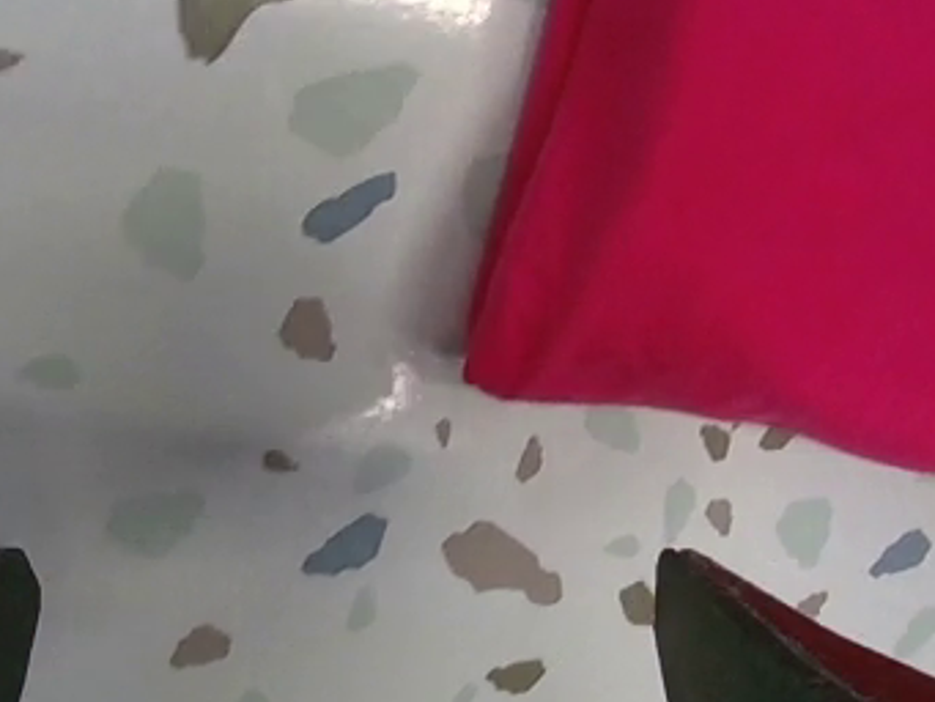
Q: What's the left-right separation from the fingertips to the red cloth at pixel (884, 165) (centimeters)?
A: right by 9.8
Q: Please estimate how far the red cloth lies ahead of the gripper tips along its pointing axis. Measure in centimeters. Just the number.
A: 7.9
